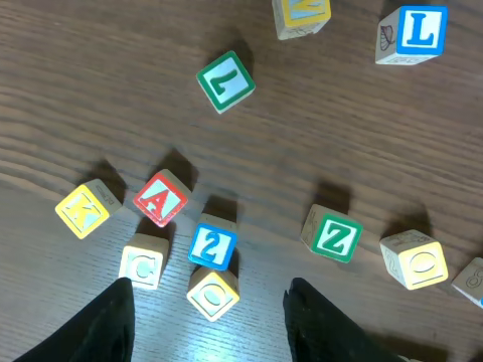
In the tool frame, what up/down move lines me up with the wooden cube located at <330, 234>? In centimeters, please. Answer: The up/down move of the end effector in its own frame that lines it up with the wooden cube located at <330, 234> is 6.2 centimeters down.
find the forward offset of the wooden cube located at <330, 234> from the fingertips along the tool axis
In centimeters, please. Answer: 11.8 centimeters along the approach axis.
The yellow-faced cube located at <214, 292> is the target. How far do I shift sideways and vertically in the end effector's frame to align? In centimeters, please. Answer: It's 0.7 centimeters to the right and 10.5 centimeters down.
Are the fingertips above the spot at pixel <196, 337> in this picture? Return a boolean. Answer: True.
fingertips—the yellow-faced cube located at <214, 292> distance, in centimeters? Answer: Estimated at 15.1 centimeters.
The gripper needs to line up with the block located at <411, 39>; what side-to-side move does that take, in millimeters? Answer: It's 132 millimeters to the right.
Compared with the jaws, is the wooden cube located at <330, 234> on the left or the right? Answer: Right.
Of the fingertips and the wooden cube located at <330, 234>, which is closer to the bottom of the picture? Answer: The fingertips are closer to the bottom edge than the wooden cube located at <330, 234>.
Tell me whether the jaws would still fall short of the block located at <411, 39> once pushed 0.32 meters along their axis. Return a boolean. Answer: False
